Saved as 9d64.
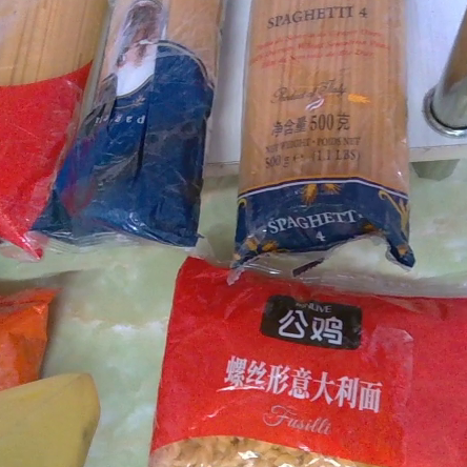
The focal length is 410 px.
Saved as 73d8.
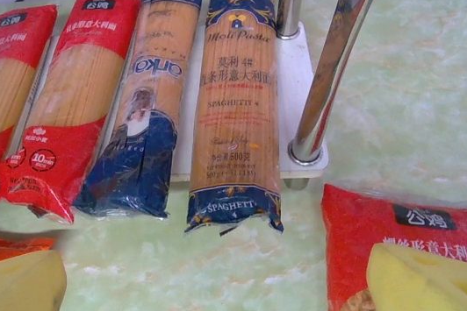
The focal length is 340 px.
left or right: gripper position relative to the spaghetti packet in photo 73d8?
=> right
